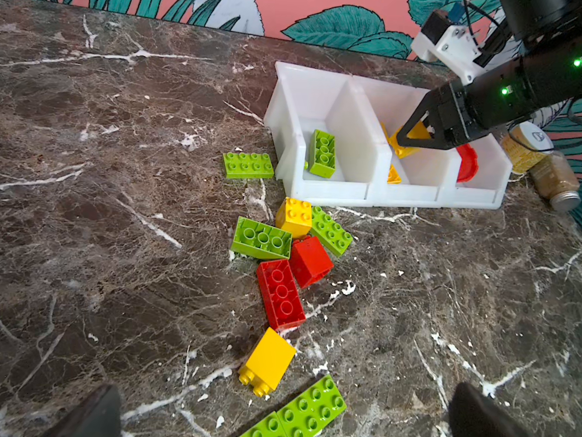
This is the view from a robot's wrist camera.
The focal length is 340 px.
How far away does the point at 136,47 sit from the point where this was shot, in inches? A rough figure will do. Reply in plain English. It's roughly 19 inches from the lens.
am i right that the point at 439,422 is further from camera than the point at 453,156 no
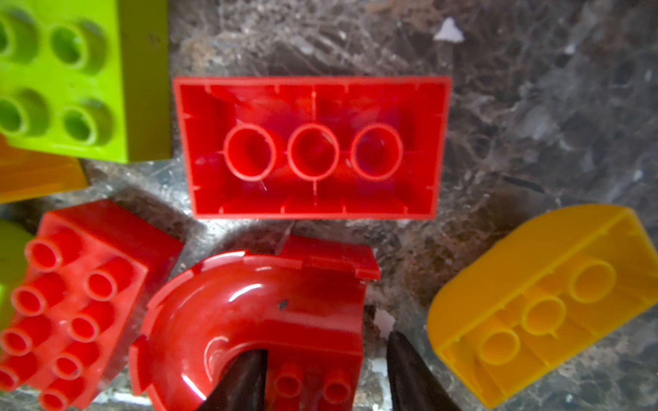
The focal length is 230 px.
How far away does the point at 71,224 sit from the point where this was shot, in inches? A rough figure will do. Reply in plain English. It's roughly 3 inches from the lens.
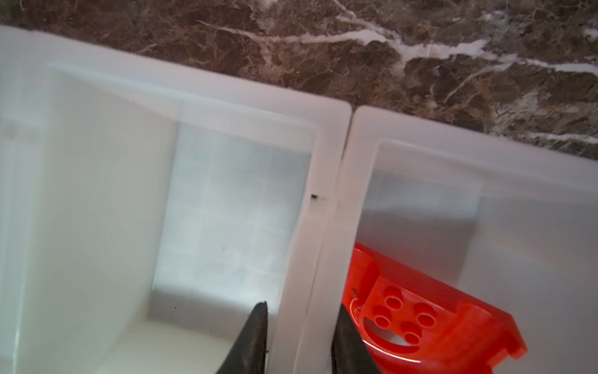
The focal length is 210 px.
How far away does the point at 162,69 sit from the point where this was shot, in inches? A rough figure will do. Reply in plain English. It's roughly 3 inches from the lens.
